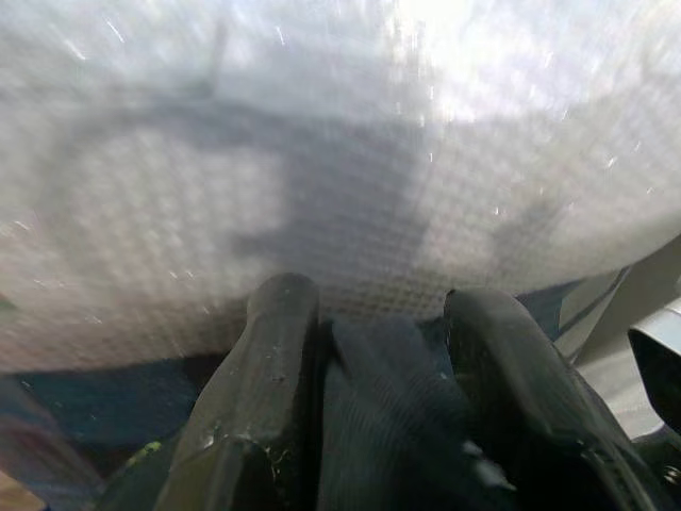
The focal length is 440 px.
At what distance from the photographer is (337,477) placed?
64 millimetres

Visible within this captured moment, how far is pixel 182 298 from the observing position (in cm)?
18.2

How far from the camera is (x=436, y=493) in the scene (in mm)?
63

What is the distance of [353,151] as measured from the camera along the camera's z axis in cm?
14.6

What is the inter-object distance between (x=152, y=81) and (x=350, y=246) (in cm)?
9.8

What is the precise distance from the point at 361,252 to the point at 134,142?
10.1 cm

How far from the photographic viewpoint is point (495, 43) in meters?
0.136

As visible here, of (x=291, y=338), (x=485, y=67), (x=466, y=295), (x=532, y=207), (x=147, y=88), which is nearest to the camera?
(x=291, y=338)

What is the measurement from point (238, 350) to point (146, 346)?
15.3 cm

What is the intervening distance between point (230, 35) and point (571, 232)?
201 mm

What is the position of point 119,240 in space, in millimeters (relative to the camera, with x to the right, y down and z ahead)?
(-79, -4, 150)

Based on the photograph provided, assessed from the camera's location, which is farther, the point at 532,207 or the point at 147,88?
the point at 532,207

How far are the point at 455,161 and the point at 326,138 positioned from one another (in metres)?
0.056

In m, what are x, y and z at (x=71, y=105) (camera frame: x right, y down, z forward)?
(-0.074, -0.039, 0.116)

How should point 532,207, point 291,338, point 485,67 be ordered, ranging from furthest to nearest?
point 532,207 > point 485,67 > point 291,338

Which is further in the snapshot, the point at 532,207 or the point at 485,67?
the point at 532,207

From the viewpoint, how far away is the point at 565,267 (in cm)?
26.7

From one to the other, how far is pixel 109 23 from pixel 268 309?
0.265 ft

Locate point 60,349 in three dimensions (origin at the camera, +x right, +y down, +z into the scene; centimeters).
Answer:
(-12.9, 4.4, 19.5)

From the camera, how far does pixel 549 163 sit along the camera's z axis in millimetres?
188

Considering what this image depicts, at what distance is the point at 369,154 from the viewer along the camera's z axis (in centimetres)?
15.0

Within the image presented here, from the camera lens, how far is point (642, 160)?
0.207 metres

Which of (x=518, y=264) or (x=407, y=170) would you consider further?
(x=518, y=264)
